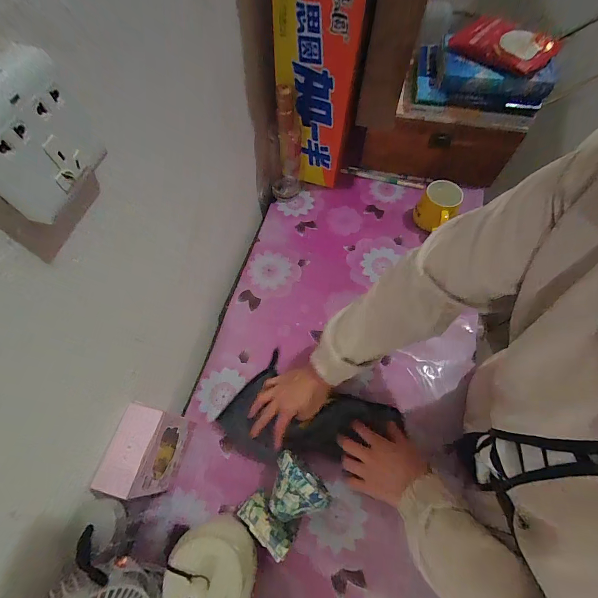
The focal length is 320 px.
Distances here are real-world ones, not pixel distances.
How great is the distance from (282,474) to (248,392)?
170 millimetres

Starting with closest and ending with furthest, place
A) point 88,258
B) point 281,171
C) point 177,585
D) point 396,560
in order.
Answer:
1. point 177,585
2. point 396,560
3. point 88,258
4. point 281,171

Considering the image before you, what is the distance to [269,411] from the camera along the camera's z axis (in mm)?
570

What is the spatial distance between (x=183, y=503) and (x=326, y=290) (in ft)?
1.555

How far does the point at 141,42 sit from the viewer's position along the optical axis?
0.577m

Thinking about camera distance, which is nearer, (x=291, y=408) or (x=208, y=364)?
(x=291, y=408)

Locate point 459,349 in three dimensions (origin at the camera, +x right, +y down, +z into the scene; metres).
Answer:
(0.346, 0.109, 0.690)

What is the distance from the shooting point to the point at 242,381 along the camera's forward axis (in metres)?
0.619

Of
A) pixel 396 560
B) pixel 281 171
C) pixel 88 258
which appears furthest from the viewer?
pixel 281 171

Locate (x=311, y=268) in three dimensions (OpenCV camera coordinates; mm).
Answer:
(28, -72, 739)

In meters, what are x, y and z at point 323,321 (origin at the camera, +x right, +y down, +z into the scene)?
(0.053, 0.047, 0.679)

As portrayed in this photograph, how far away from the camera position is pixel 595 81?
3.124 feet

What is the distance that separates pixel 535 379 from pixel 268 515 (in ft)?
1.360

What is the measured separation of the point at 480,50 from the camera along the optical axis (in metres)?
0.759

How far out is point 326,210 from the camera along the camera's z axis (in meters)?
0.826

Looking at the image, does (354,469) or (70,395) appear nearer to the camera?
(354,469)

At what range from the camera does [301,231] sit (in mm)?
790

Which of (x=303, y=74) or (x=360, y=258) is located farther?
(x=360, y=258)

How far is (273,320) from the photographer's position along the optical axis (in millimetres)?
681

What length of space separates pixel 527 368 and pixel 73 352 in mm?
731

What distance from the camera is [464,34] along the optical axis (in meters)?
0.783

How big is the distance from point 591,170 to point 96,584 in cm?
60.6

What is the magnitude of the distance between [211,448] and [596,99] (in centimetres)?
149.1
